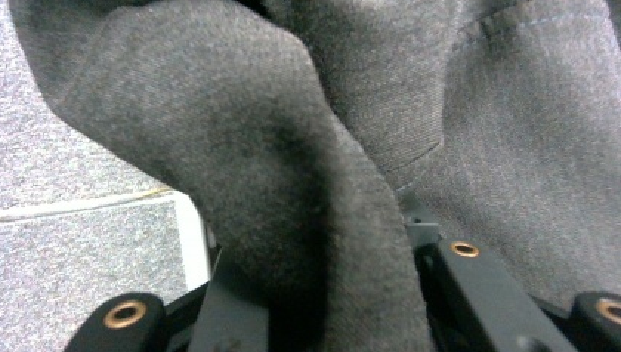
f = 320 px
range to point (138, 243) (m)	0.74
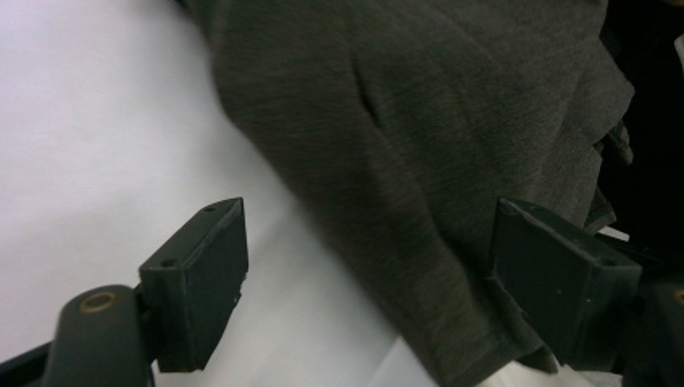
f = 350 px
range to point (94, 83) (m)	0.14
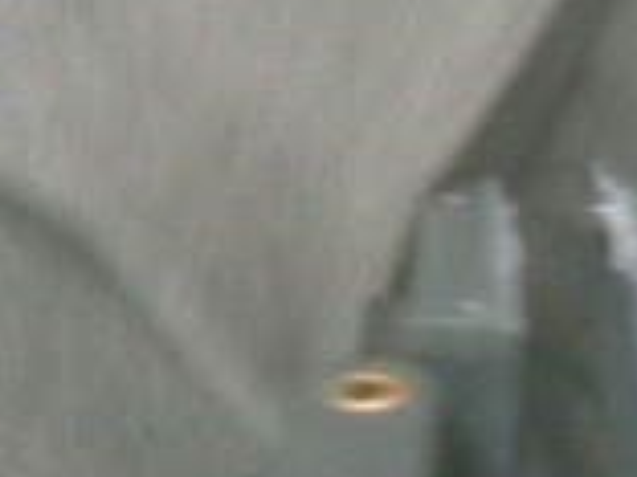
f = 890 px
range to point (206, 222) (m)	0.15
